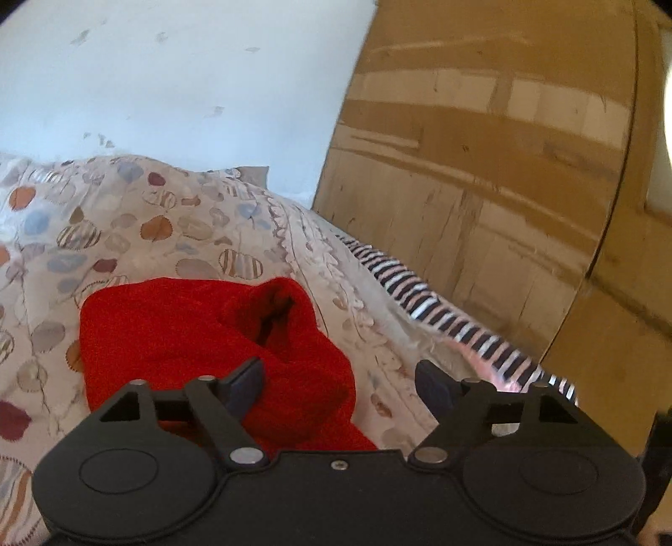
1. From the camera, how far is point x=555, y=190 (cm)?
64.3
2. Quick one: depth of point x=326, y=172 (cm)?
152.9
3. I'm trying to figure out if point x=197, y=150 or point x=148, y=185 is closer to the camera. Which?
point x=148, y=185
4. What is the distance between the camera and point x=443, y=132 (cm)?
93.7
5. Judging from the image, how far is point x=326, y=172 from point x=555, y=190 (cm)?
113.5
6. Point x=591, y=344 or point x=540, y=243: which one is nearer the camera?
point x=591, y=344
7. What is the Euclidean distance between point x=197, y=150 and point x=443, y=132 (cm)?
102.9
